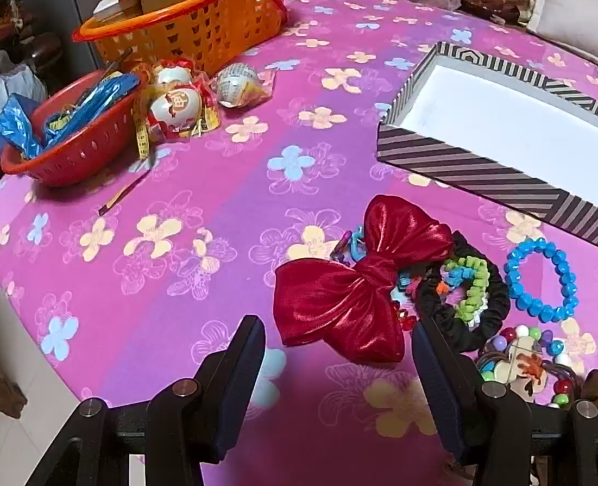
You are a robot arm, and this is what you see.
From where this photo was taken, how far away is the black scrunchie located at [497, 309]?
~16 cm.
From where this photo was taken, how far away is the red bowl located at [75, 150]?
~24 cm.
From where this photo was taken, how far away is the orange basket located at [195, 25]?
~31 cm.
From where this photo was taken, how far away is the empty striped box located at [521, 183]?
~20 cm.
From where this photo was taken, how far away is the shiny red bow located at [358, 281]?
~17 cm.
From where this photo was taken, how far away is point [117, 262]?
~22 cm.
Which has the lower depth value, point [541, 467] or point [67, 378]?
Point [541, 467].
